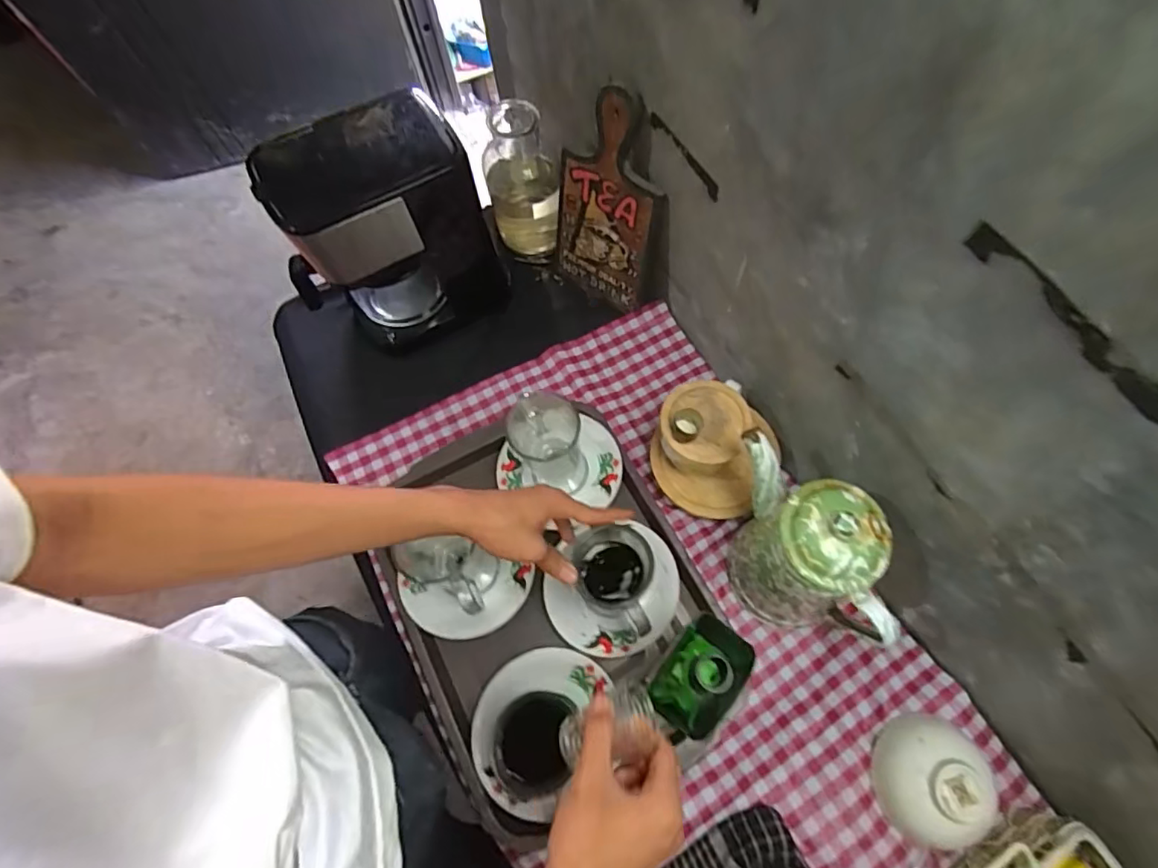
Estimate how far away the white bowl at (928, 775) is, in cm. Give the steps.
Edges: (935, 716), (935, 852)
True size ≈ 12.7 cm
Size in the image = 852 - 716 = 136 px
Focal length ≈ 570 px
Depth = focal length * true size / size in the image = 570 * 12.7 / 136 = 53.2 cm
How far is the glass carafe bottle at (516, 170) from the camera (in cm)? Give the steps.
Edges: (504, 100), (541, 262)
True size ≈ 22.1 cm
Size in the image = sqrt((541 - 504)^2 + (262 - 100)^2) = 166 px
Depth = focal length * true size / size in the image = 570 * 22.1 / 166 = 75.9 cm
